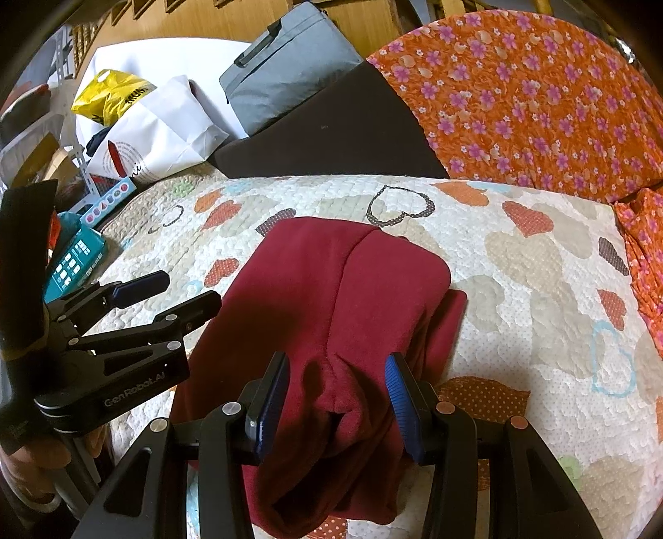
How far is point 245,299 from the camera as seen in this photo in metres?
0.209

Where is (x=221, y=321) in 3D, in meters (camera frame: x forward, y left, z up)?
(0.201, 0.096, -0.024)

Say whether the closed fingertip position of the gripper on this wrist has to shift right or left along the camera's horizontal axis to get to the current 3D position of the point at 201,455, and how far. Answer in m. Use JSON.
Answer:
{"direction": "left", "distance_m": 0.036}

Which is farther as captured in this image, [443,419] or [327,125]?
[327,125]

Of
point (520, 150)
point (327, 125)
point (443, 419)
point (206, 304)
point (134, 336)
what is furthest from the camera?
point (327, 125)

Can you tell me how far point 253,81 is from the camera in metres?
0.452

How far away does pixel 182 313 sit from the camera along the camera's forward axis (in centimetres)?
13.1

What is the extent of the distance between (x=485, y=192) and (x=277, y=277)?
0.375 meters

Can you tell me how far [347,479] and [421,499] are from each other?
7.1cm

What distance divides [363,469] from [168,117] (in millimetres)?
876

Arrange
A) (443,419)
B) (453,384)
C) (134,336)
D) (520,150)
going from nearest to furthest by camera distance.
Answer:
(443,419) → (134,336) → (453,384) → (520,150)

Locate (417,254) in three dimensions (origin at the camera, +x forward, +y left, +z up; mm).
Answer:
(185, -64, 30)

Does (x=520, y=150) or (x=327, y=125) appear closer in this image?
(x=520, y=150)

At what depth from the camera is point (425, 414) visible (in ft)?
0.231

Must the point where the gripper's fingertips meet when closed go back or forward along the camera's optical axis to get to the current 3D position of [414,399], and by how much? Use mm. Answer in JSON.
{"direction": "back", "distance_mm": 51}

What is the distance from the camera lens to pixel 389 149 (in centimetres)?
44.8

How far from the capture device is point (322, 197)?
1.391ft

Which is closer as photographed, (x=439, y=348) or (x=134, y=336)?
(x=134, y=336)

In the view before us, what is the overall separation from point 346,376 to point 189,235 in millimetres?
461

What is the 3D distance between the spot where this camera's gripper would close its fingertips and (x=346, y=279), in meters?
0.074

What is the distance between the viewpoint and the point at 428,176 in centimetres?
45.7

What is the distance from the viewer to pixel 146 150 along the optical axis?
1.673 feet

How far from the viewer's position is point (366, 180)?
0.445 meters

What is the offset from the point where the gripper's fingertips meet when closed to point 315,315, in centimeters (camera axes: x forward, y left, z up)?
(4.7, 1.3, 2.1)

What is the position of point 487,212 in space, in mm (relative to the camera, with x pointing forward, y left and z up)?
(313, -228, 119)

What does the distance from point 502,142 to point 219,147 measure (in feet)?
2.594

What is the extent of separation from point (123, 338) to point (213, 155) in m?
0.757
